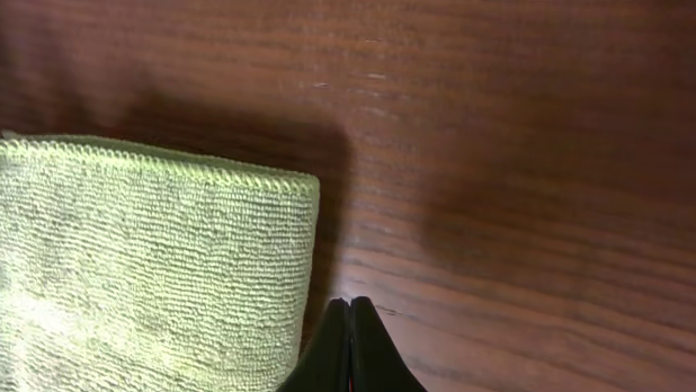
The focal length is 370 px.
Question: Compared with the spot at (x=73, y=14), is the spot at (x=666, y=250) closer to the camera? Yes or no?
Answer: Yes

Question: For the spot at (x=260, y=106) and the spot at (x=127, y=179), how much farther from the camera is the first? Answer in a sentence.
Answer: The difference in camera distance, the spot at (x=260, y=106) minus the spot at (x=127, y=179), is 2.4cm.

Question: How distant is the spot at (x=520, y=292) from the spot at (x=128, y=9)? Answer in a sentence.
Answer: The spot at (x=520, y=292) lies at a distance from the spot at (x=128, y=9) of about 19.4cm.

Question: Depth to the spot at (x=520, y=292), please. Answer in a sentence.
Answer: Along the camera's viewing axis, the spot at (x=520, y=292) is 12.5cm out.

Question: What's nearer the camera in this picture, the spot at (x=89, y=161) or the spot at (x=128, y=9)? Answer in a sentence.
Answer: Comparing the spot at (x=89, y=161) and the spot at (x=128, y=9), the smaller distance from the camera belongs to the spot at (x=89, y=161).

